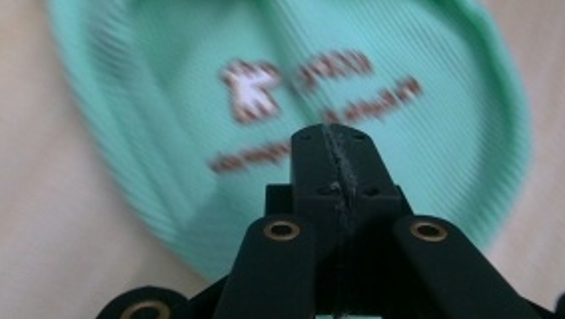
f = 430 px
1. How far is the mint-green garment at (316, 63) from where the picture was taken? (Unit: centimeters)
The depth is 15.9 centimetres.
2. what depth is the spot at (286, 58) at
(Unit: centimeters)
I'd estimate 15.9 centimetres.
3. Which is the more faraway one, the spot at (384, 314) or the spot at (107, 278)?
The farther one is the spot at (107, 278).
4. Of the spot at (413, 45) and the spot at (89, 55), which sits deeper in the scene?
That's the spot at (413, 45).
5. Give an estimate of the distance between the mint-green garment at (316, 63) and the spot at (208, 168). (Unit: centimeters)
Around 5.6 centimetres, point to point.
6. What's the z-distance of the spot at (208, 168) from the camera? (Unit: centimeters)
It's 14.3 centimetres away.
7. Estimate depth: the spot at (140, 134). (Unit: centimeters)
Looks like 13.9 centimetres.
